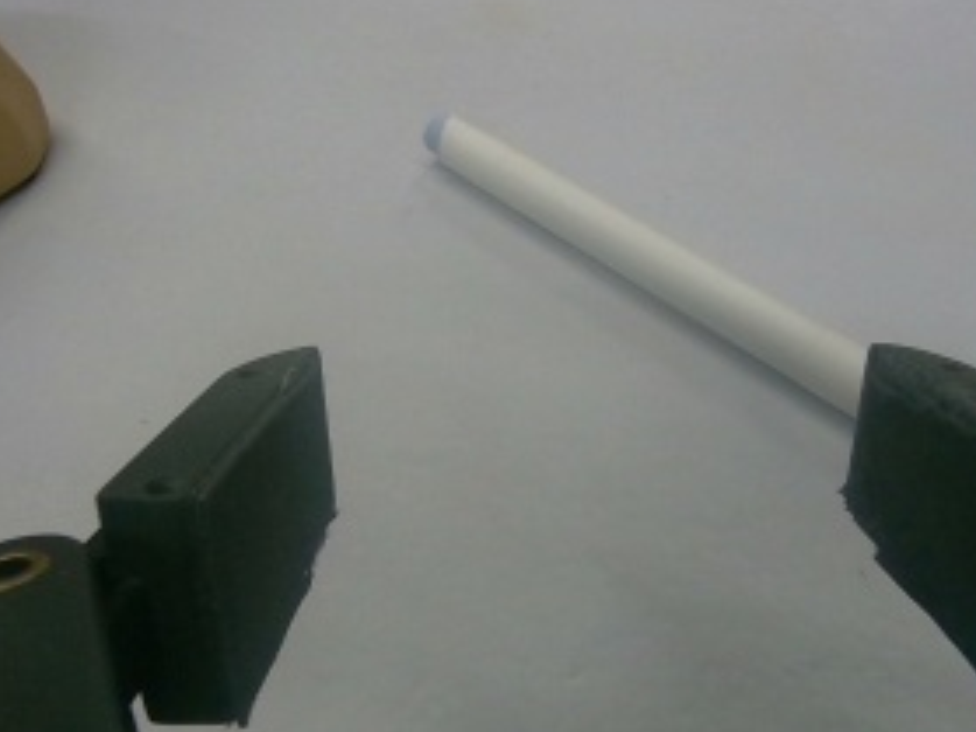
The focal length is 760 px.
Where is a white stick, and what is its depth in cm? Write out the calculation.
Location: (638, 257)
Edges: (634, 283), (663, 235)
Apparent span = sqrt((663 - 634)^2 + (283 - 235)^2) = 56 px
True span: about 1.3 cm
Depth = focal length * true span / apparent span = 760 * 1.3 / 56 = 17.6 cm
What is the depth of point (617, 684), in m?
0.129
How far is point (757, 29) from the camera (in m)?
0.234
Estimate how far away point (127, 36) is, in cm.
26.5
